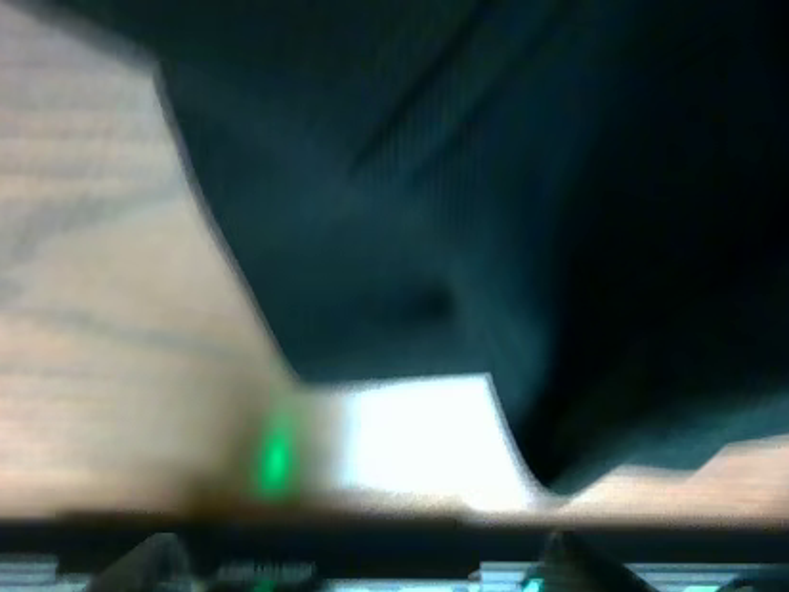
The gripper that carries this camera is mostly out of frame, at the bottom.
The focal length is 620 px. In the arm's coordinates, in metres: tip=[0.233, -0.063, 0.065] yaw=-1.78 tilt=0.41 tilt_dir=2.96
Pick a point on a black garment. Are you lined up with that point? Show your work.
Black garment: at (719, 178)
Where the gripper would land: (359, 226)
Error right in the picture ~ 0.062 m
Error up in the picture ~ 0.033 m
Picture right, in the arm's axes = (cos(yaw), sin(yaw)) = (cos(-1.78), sin(-1.78)) = (-0.208, -0.978)
Picture up, in the arm's axes = (-sin(yaw), cos(yaw)) = (0.978, -0.208)
Move = error right * picture right + error up * picture up = 0.062 * (-0.208, -0.978) + 0.033 * (0.978, -0.208) = (0.019, -0.067) m
New position = tip + move = (0.233, -0.063) + (0.019, -0.067) = (0.252, -0.130) m
Distance to move = sqrt(0.019**2 + (-0.067)**2) = 0.070 m
Lined up (within 0.02 m)? 0.070 >= 0.02, so no
